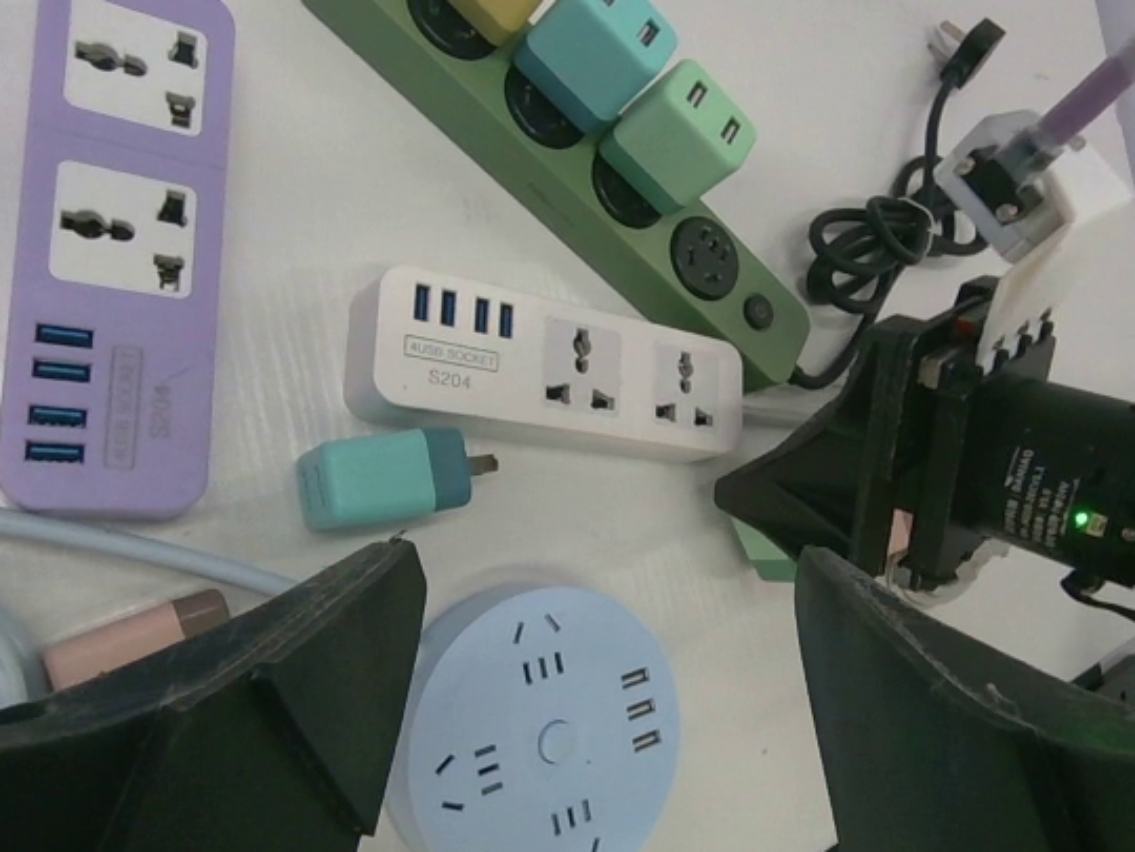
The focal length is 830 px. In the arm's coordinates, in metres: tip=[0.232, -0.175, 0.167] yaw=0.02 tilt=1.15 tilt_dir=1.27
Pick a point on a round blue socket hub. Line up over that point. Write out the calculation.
Round blue socket hub: at (534, 762)
Going straight down, the gripper lands at: (352, 574)
Error right in the image ~ 0.057 m
Error up in the image ~ -0.063 m
Image right, in the arm's axes = (cos(yaw), sin(yaw)) = (cos(0.02), sin(0.02)) = (1.000, 0.020)
Image up, in the arm's axes = (-sin(yaw), cos(yaw)) = (-0.020, 1.000)
Move = error right * image right + error up * image up = 0.057 * (1.000, 0.020) + (-0.063) * (-0.020, 1.000) = (0.058, -0.062) m
New position = tip + move = (0.232, -0.175) + (0.058, -0.062) = (0.290, -0.237) m
Length of the move = sqrt(0.058**2 + (-0.062)**2) = 0.085 m
Already lined up (within 0.02 m)? 0.085 >= 0.02, so no
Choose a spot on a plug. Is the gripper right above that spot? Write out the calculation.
Plug: at (391, 478)
Going straight down, the gripper lands at: (352, 574)
Error right in the image ~ -0.001 m
Error up in the image ~ 0.028 m
Image right, in the arm's axes = (cos(yaw), sin(yaw)) = (cos(0.02), sin(0.02)) = (1.000, 0.020)
Image up, in the arm's axes = (-sin(yaw), cos(yaw)) = (-0.020, 1.000)
Move = error right * image right + error up * image up = -0.001 * (1.000, 0.020) + 0.028 * (-0.020, 1.000) = (-0.002, 0.028) m
New position = tip + move = (0.232, -0.175) + (-0.002, 0.028) = (0.230, -0.147) m
Length of the move = sqrt((-0.002)**2 + 0.028**2) = 0.028 m
Lined up (within 0.02 m)? 0.028 >= 0.02, so no
